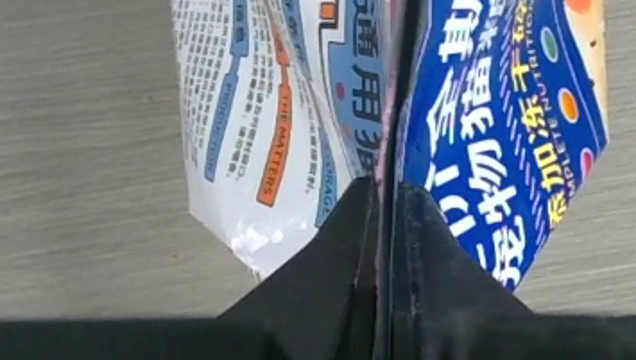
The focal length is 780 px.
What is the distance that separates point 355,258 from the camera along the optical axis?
102 mm

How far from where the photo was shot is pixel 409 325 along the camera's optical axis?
0.265ft

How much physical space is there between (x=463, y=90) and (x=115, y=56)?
0.283 meters

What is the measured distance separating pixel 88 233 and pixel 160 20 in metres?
0.117

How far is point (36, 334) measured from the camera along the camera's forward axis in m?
0.036

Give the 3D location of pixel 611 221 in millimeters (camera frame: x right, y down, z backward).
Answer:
(158, 22, -407)

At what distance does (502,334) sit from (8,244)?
0.424 meters

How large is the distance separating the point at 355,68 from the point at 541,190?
58mm

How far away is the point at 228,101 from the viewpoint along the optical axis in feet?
0.717

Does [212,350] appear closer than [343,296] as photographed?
Yes

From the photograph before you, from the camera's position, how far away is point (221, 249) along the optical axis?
419 mm

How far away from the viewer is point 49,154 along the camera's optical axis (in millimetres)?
411

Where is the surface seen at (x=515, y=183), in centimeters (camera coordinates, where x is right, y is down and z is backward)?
(4.4, 0.1, -17.1)

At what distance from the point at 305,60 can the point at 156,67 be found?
0.241 m

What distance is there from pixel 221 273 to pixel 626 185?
220 millimetres

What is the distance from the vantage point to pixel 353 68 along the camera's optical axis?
155 millimetres

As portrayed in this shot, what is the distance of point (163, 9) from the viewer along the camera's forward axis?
1.282ft

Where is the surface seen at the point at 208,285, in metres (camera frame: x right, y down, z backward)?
(-0.056, 0.054, -0.424)

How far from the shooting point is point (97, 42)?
0.396 metres
